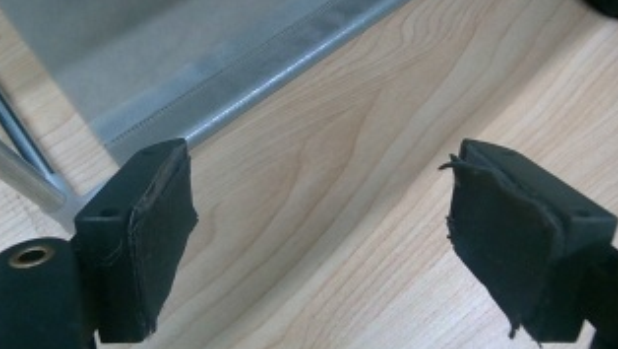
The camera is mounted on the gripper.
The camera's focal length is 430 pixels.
Query: Is the point at (518, 16) farther from the camera than the point at (24, 115), or is it the other way around? Tell me briefly.
Result: The point at (518, 16) is deeper.
Query: am i right that the point at (117, 36) is further from camera than the point at (581, 20)
Result: no
Query: the camera and the point at (593, 139) less than 7.1 inches apart?
Result: no
Query: What's the depth to the point at (609, 77) (inches)? Tell me briefly.
Result: 10.0 inches or so.
